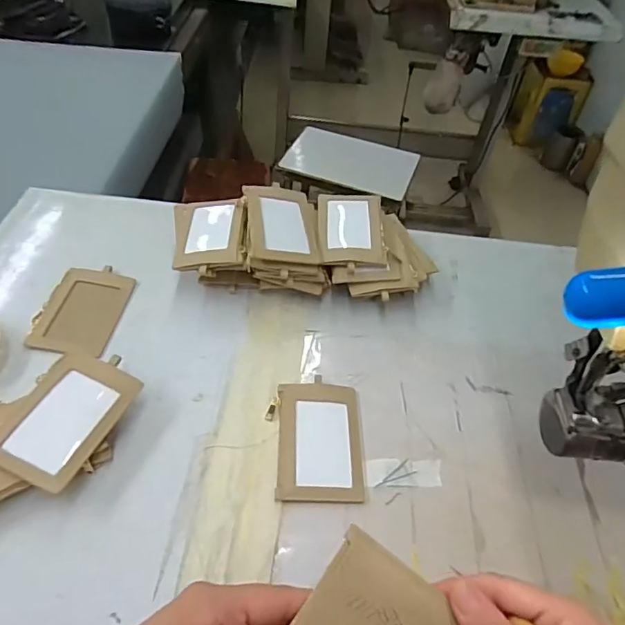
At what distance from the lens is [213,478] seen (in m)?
0.423

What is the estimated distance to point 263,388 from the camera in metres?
0.482

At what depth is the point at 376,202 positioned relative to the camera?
0.577m

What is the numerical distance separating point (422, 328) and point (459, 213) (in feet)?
4.274

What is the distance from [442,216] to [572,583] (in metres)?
1.483

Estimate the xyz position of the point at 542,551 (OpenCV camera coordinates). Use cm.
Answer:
(18.6, 19.4, 41.0)

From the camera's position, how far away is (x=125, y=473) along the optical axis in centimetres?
41.9

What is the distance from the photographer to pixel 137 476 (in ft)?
1.377

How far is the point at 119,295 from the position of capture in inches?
21.32

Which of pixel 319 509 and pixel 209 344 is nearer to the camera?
pixel 319 509

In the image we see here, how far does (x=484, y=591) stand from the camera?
0.866ft

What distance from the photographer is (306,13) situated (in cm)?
214.8

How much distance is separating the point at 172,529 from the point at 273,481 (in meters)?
0.086

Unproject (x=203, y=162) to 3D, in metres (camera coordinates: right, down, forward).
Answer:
(-0.293, -0.402, 1.359)

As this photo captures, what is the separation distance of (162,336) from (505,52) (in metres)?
1.429

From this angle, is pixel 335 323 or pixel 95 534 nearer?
pixel 95 534

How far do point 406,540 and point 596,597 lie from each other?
5.85 inches

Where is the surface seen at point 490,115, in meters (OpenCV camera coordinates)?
(0.555, -0.614, 1.578)

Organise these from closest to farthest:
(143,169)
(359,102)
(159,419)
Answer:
(159,419), (143,169), (359,102)

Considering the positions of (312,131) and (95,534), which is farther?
(312,131)

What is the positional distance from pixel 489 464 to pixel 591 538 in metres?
0.095

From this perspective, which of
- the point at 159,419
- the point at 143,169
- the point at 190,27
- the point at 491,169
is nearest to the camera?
the point at 159,419

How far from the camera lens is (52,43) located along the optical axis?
3.642ft
